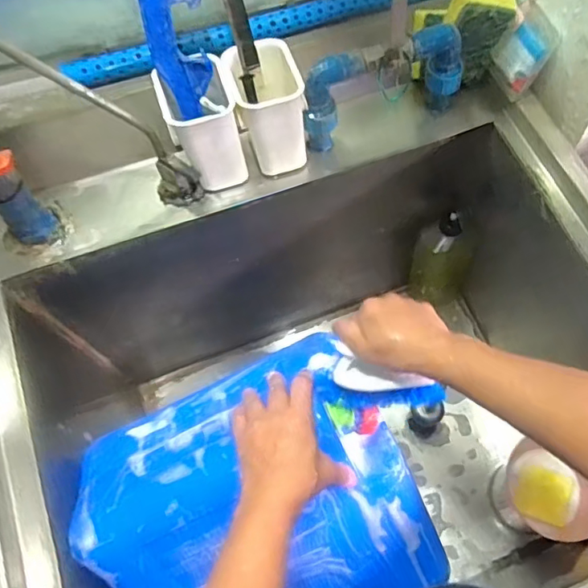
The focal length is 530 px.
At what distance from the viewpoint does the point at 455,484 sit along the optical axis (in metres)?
0.848

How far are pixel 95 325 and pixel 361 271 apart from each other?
1.617 ft

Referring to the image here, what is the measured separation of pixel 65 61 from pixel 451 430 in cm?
76.3

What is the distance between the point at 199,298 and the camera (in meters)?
1.067

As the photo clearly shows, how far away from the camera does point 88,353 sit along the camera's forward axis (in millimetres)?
806

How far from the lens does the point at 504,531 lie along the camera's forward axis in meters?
0.793

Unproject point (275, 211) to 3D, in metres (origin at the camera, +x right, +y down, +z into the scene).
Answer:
(-0.027, -0.153, 1.043)

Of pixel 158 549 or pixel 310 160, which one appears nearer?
pixel 158 549

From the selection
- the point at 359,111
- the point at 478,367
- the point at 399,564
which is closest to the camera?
the point at 478,367

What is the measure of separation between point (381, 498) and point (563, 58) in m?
0.565

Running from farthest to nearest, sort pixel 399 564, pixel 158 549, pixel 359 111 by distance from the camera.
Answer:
pixel 359 111
pixel 399 564
pixel 158 549

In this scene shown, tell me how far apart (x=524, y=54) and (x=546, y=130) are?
0.095 metres

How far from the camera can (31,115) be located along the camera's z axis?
0.655m

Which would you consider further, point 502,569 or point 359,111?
point 502,569

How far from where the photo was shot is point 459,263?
90.4 cm

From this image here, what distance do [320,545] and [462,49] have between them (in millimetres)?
596

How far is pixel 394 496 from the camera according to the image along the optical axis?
1.845 feet

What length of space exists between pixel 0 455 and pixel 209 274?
1.867 ft

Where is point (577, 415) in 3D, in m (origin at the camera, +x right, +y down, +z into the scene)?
(0.220, 0.094, 0.373)

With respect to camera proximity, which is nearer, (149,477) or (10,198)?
(149,477)

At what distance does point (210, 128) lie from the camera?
595 mm

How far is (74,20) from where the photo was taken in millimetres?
643

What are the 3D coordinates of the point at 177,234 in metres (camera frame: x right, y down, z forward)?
(-0.209, -0.107, 1.053)
